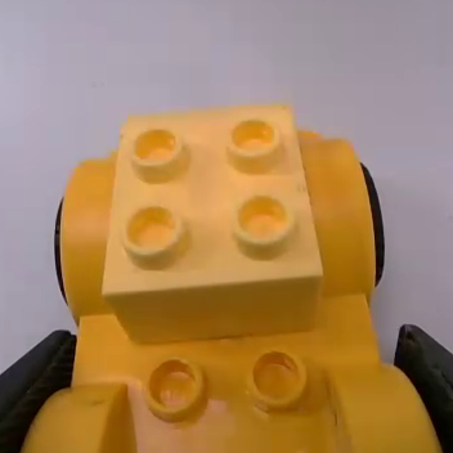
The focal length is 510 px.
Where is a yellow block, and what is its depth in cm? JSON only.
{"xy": [214, 247], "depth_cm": 7.3}
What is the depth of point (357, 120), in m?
0.141
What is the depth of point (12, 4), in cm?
19.3
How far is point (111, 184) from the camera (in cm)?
9.2
